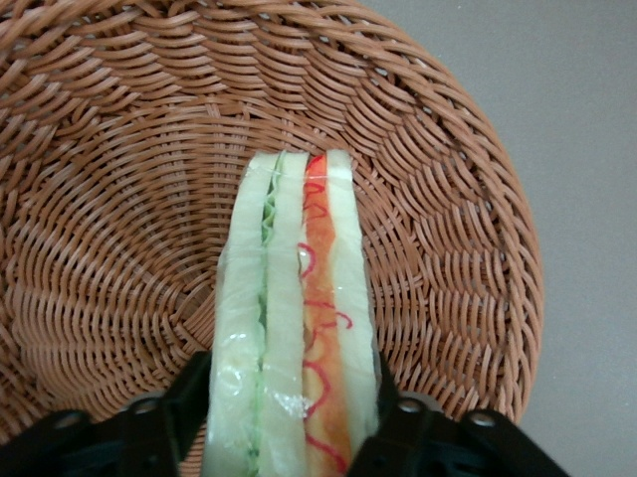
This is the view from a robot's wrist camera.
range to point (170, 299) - 0.202 m
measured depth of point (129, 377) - 0.205 m
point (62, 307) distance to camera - 0.197 m
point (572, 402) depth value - 0.237 m
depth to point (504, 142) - 0.203 m
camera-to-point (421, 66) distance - 0.142 m
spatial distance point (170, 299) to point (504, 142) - 0.194 m
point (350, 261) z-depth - 0.140 m
